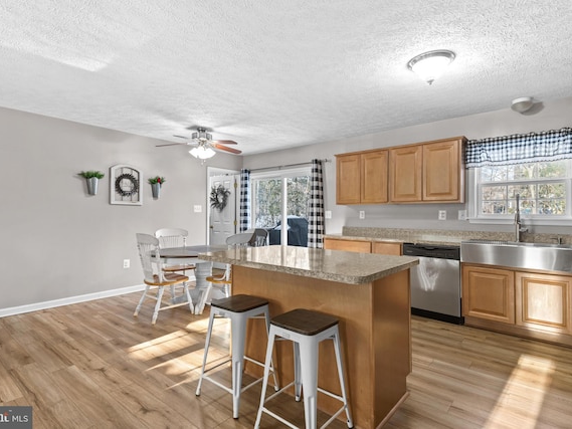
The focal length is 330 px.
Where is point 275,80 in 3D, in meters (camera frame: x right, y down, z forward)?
(-0.09, -1.20, 2.95)

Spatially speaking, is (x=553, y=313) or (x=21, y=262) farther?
(x=21, y=262)

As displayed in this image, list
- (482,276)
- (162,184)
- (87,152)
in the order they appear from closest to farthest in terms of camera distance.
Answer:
(482,276) → (87,152) → (162,184)

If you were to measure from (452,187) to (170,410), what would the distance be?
11.4 feet

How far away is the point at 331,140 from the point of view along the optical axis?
5.17 meters

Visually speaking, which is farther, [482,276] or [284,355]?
[482,276]

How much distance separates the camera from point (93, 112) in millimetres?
3810

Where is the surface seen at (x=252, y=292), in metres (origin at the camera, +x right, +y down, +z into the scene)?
(-0.23, 0.55, 2.31)

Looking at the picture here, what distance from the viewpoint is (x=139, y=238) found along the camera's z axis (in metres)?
3.60

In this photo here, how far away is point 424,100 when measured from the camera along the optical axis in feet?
11.3

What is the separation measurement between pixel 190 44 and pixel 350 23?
1.11 meters

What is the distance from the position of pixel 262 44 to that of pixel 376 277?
1.78m

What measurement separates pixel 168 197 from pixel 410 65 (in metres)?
4.01

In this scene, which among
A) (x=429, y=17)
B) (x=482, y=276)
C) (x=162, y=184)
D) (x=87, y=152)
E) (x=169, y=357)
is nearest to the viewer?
(x=429, y=17)

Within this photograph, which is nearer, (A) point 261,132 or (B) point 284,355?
(B) point 284,355

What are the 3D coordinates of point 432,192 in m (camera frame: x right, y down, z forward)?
(1.74, -0.26, 3.91)

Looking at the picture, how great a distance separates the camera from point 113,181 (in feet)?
15.0

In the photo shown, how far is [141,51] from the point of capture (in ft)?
7.94

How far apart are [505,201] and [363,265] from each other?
288 cm

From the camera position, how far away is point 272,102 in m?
3.52

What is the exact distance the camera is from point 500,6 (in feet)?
6.26

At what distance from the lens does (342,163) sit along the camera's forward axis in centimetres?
475

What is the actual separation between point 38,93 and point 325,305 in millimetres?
3486
